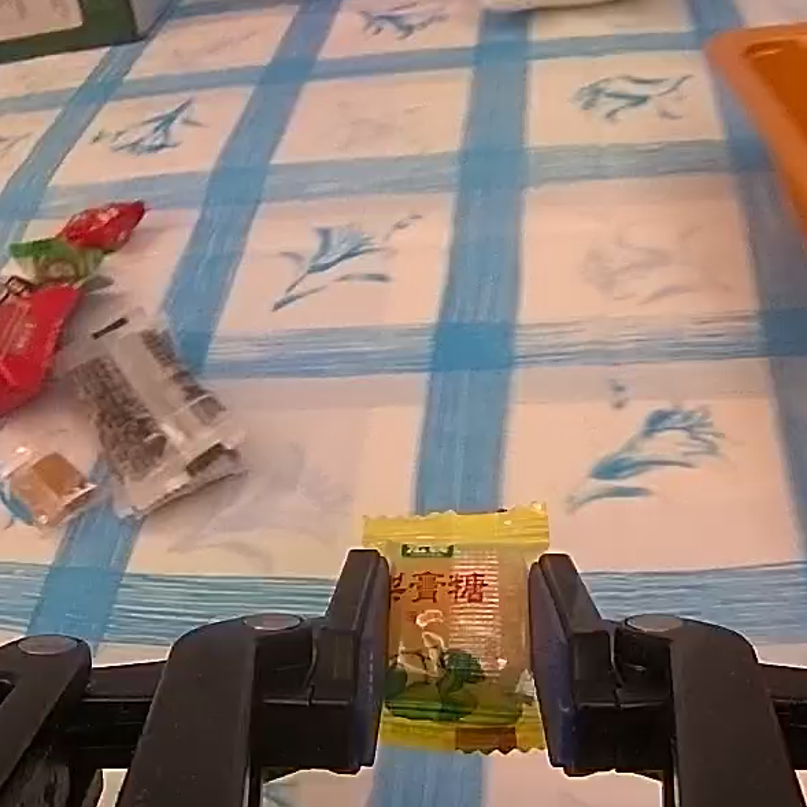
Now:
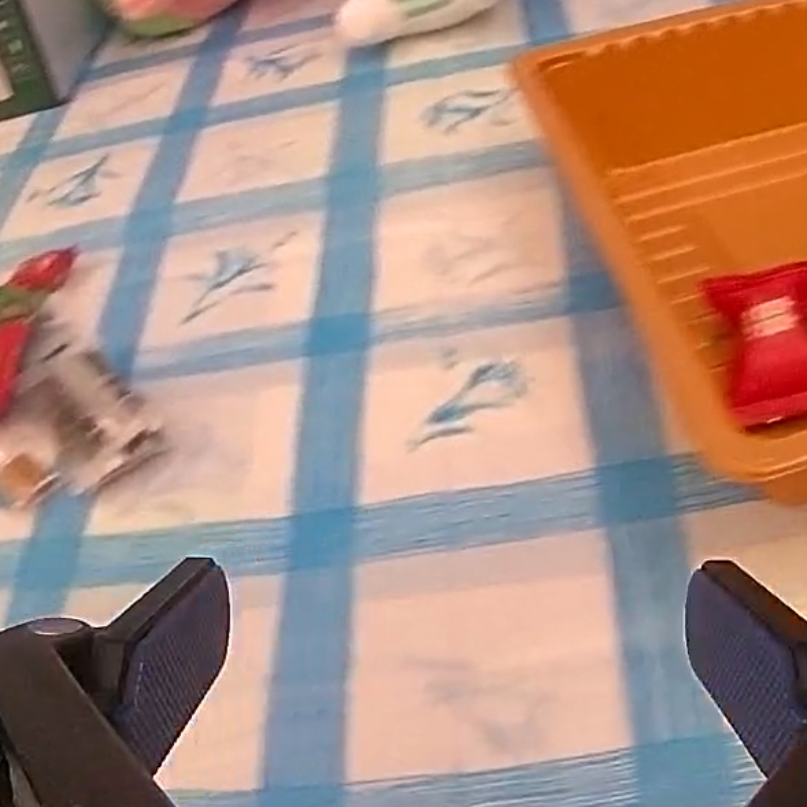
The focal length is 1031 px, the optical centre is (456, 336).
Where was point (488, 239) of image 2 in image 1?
[661, 251]
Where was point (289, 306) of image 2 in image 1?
[410, 305]
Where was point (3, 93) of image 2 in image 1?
[74, 21]
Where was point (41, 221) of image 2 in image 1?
[105, 167]
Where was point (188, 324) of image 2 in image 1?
[279, 312]
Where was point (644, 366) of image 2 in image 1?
out of view
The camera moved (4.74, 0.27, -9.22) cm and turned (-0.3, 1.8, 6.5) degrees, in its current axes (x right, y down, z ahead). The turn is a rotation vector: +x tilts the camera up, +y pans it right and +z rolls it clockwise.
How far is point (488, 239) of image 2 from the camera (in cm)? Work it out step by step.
In image 1: (661, 251)
Lens distortion: small
Without the rotation = (661, 251) rotated by (0.3, -1.8, -6.5) degrees = (617, 225)
Disparity in x = 617 - 488 = 129 px
Pixels from centre = 617 - 456 = 161 px
Depth = (focal length · move right - pixels from centre · move ahead) / disparity = (1031 · 4.74 - 161 · (-9.22)) / 129 = (4886.94 - (-1484.42)) / 129 = 6371.36 / 129 = 49.4 cm
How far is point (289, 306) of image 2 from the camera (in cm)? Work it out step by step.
In image 1: (410, 305)
Lens distortion: small
Without the rotation = (410, 305) rotated by (0.3, -1.8, -6.5) degrees = (374, 307)
Disparity in x = 374 - 289 = 85 px
Pixels from centre = 374 - 456 = -82 px
Depth = (focal length · move right - pixels from centre · move ahead) / disparity = (1031 · 4.74 - (-82) · (-9.22)) / 85 = (4886.94 - 756.04) / 85 = 4130.9 / 85 = 48.6 cm
